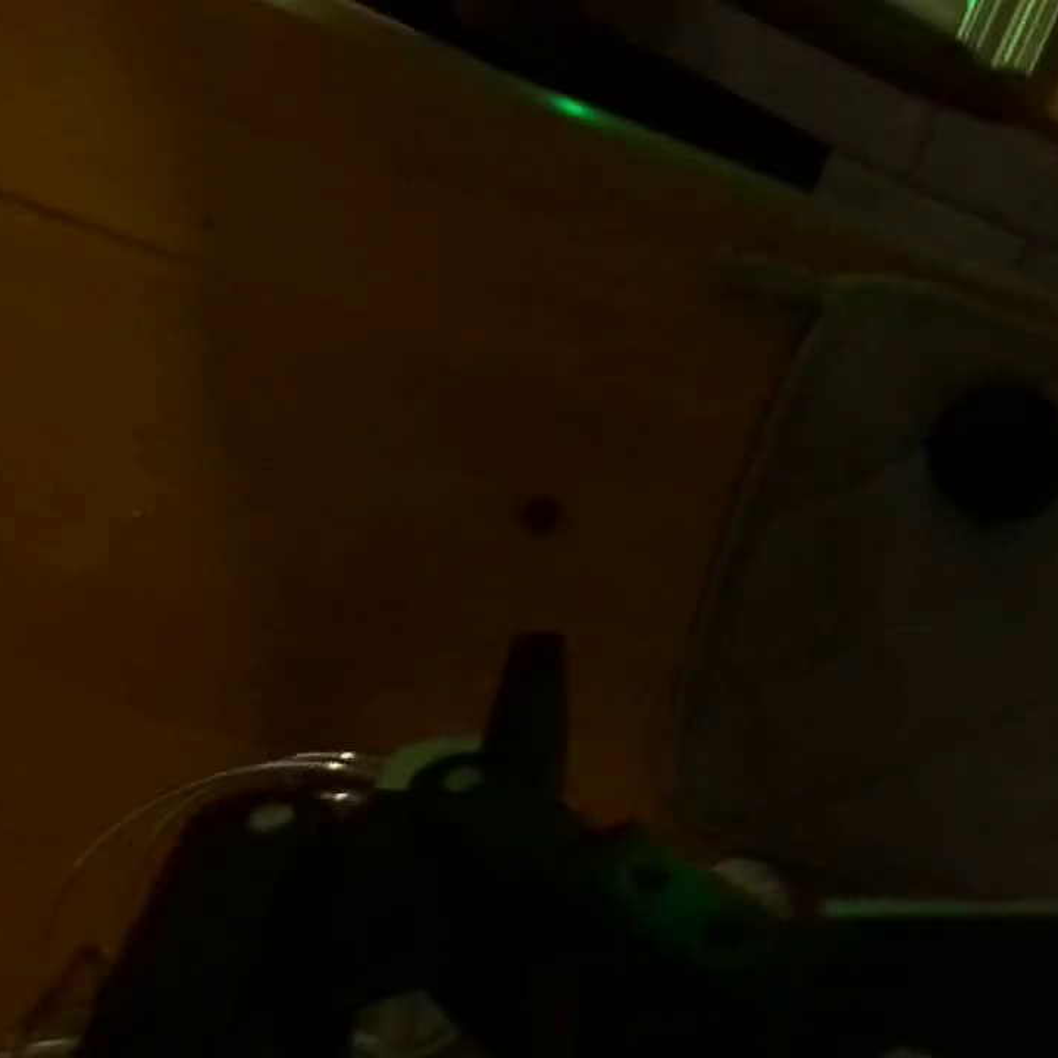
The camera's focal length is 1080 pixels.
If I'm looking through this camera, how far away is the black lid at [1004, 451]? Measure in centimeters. 36.7 cm
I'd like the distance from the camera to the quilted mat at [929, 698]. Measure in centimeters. 39.4 cm
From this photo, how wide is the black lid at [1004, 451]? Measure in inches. 1.9 in
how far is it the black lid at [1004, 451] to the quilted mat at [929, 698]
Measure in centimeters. 9.4 cm
